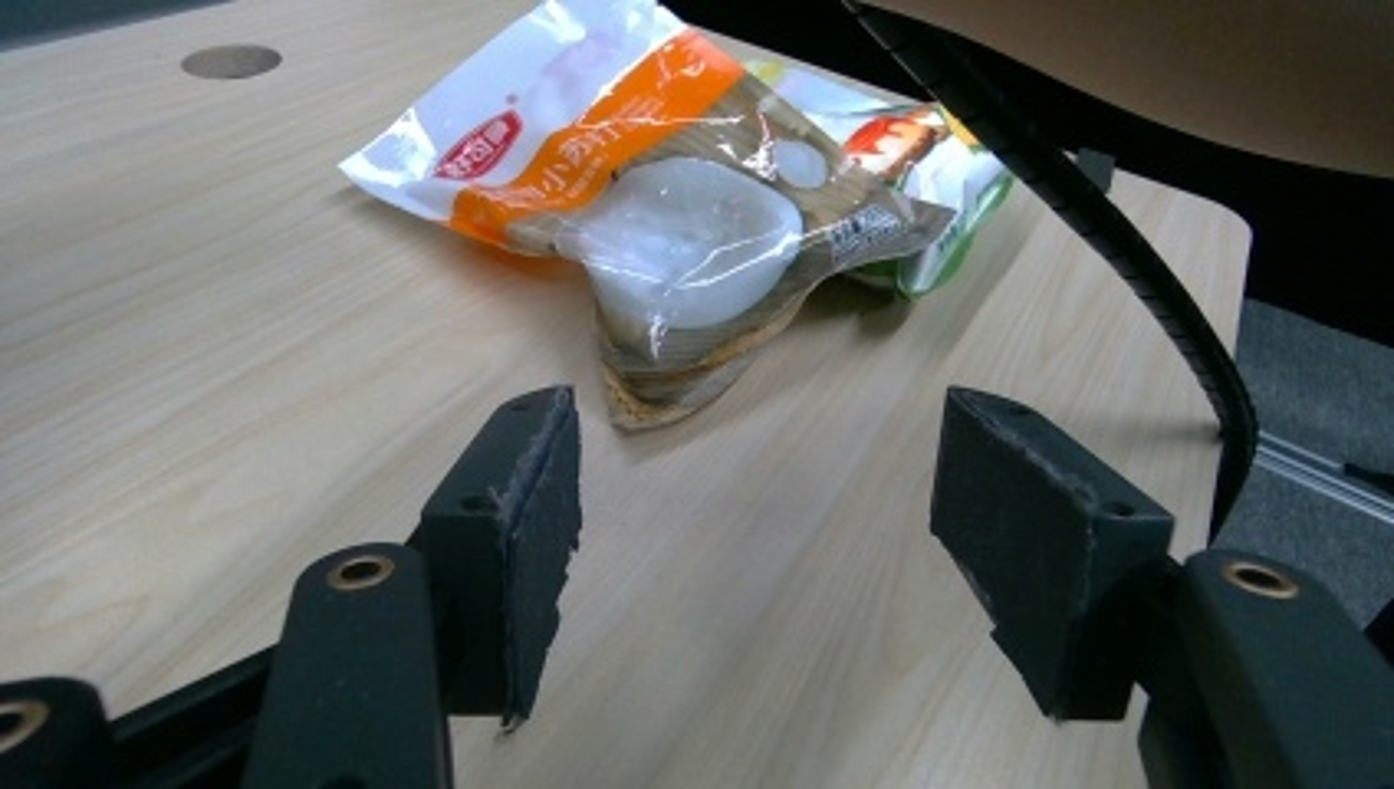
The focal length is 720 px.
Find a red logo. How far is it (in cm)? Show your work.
Position in the image: (481, 146)
Edges: (450, 178), (516, 113)
Span in pixels = √((516 - 450)² + (178 - 113)²) = 93 px
Physical span ≈ 4.1 cm
Distance = focal length × physical span / span in pixels = 720 × 4.1 / 93 = 31.7 cm
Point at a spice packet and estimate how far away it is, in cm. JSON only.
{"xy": [596, 149], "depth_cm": 29.3}
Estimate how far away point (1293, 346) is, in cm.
132.2
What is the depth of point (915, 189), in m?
0.281
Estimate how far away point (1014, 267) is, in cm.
32.6
